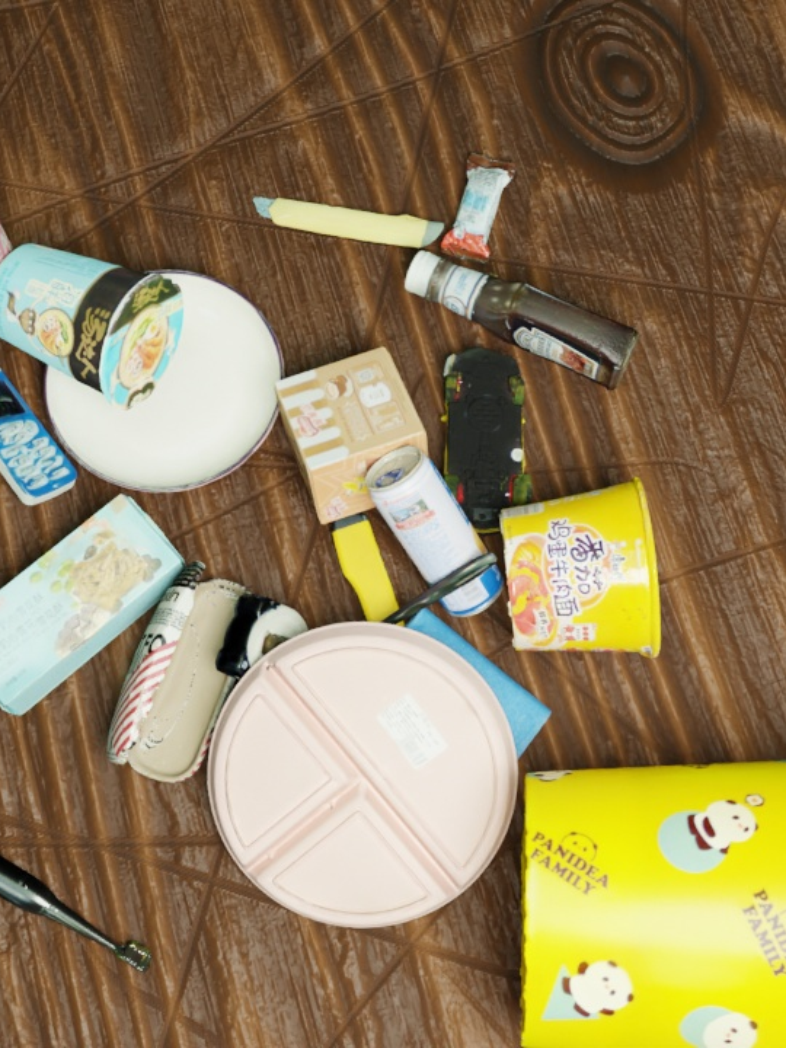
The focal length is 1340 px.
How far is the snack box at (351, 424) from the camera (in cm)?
105.2
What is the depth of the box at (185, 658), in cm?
101.4
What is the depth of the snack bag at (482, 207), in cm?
115.4
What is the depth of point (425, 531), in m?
0.99
